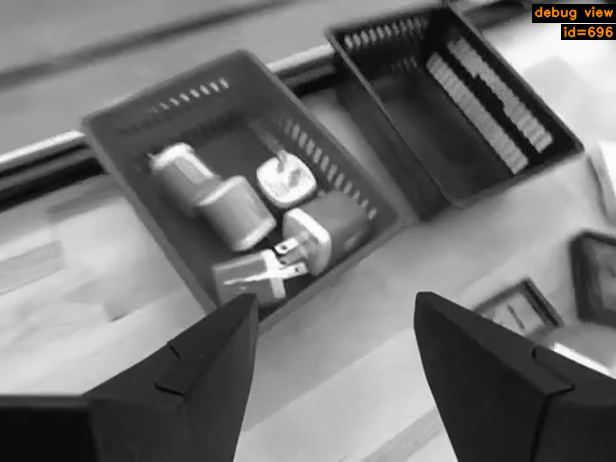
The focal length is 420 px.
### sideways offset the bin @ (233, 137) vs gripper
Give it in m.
Around 0.058 meters to the left.

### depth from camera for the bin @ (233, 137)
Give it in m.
0.289 meters or so.

